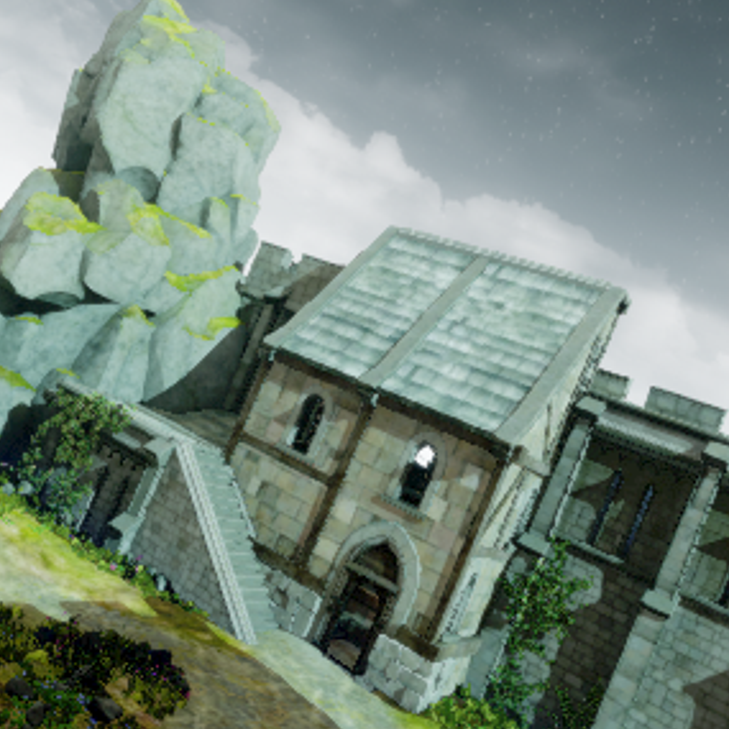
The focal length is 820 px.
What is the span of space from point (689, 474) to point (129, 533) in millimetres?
16402

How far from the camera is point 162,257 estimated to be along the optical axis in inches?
1185

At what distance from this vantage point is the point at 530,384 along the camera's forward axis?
23987 mm

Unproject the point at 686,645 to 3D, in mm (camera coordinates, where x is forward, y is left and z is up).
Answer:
(24138, -8759, -7715)

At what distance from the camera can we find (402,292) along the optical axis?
2761cm

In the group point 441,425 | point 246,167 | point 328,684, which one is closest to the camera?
point 328,684

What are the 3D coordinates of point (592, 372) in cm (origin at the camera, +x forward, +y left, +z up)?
(2733, -717, -18)

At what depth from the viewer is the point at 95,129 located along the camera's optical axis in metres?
32.0

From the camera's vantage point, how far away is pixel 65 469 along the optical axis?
25.8 meters

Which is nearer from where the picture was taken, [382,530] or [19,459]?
[382,530]

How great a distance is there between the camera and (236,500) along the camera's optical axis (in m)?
25.4

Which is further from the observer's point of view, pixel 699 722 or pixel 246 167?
pixel 246 167

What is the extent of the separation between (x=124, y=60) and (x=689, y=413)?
2559 cm

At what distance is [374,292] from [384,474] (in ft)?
22.3

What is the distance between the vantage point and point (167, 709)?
15.6 meters

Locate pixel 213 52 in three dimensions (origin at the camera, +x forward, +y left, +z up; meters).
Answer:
(34.84, 6.69, 13.74)

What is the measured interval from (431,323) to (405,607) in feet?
28.4

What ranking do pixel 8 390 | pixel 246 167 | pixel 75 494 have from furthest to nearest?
pixel 246 167 > pixel 8 390 > pixel 75 494

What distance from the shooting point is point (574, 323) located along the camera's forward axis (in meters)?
25.6

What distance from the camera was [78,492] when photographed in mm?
25159

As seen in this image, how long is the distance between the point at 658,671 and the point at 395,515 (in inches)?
332

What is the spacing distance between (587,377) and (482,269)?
4833 mm

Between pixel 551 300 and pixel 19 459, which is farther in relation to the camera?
pixel 19 459
